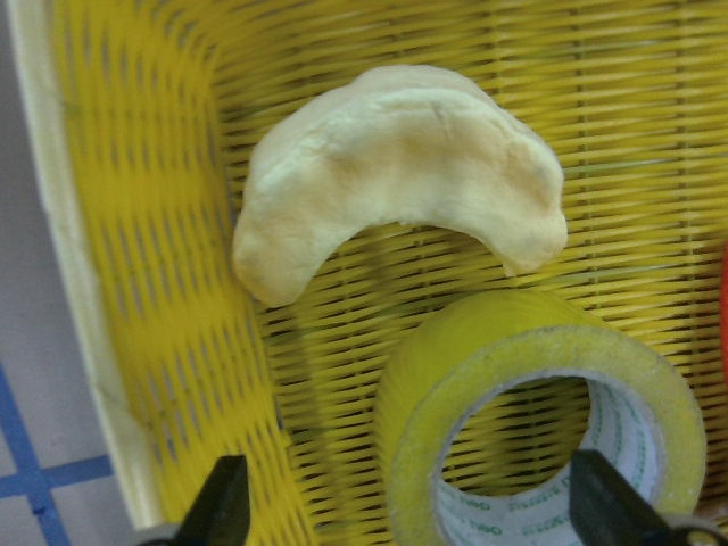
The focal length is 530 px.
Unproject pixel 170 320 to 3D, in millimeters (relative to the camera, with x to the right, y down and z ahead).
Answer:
(-62, 14, 169)

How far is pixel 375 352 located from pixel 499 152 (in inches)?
3.76

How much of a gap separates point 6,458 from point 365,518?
154mm

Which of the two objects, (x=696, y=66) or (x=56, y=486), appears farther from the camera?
(x=56, y=486)

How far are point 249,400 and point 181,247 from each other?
0.216 ft

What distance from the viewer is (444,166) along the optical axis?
166 mm

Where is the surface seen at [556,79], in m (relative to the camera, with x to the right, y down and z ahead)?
(0.072, -0.074, 0.198)

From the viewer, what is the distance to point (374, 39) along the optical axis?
7.51 inches

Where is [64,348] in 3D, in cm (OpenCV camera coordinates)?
(-12.1, 3.0, 21.2)

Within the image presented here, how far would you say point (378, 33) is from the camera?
0.190 meters

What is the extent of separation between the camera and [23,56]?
0.444ft

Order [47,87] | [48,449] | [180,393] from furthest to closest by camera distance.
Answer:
[48,449], [180,393], [47,87]

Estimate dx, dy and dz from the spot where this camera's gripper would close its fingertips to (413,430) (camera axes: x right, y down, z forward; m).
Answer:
(0.003, -0.007, 0.012)

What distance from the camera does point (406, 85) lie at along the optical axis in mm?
154

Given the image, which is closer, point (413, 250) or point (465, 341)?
point (465, 341)

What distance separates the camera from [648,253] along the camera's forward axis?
0.216 m

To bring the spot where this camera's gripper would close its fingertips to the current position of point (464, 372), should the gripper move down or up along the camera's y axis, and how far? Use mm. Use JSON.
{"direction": "up", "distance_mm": 26}

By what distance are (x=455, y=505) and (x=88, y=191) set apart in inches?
7.05

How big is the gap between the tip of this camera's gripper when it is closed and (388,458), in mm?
22

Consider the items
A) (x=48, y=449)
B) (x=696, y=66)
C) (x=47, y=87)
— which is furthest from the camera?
(x=48, y=449)

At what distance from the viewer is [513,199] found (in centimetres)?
17.4

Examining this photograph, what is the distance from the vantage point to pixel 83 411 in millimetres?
218

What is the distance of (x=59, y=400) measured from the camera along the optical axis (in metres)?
0.216

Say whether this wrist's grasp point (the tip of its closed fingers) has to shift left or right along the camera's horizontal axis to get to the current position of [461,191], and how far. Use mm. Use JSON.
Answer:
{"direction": "right", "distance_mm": 19}

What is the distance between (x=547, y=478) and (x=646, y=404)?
0.075m

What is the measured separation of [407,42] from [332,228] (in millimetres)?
76

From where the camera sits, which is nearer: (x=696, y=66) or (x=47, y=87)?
(x=47, y=87)
